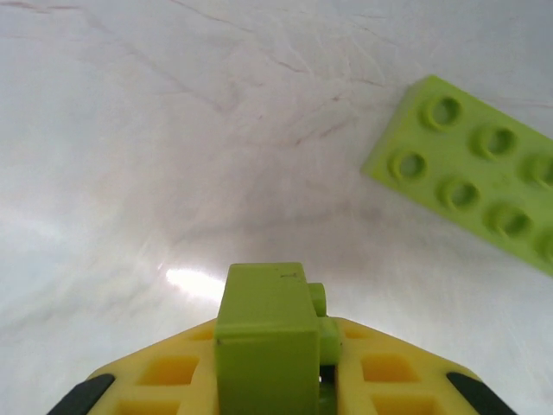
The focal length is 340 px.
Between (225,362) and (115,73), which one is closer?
(225,362)

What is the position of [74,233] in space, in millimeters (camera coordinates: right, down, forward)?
(-77, 9, 130)

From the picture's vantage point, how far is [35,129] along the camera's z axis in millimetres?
124

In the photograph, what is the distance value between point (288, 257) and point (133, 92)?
0.261 ft

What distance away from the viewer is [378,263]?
120mm

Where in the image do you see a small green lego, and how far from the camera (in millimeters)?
[266,333], 61 millimeters

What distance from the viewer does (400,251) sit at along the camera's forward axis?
118 mm

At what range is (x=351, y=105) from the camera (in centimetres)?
11.1

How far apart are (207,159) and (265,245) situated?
0.04 meters

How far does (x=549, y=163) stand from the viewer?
0.09 meters

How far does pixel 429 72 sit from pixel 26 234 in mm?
158

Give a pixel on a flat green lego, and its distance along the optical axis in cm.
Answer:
[471,194], 9.5 cm

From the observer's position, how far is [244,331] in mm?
61

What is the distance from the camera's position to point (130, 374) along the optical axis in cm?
6.2

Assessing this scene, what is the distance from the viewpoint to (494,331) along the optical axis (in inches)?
4.74

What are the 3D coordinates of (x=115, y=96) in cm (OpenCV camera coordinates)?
(-5.5, -4.0, 11.9)

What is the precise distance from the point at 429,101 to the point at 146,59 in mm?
91

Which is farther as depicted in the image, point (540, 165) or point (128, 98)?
point (128, 98)

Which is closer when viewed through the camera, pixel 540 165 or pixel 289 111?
pixel 540 165
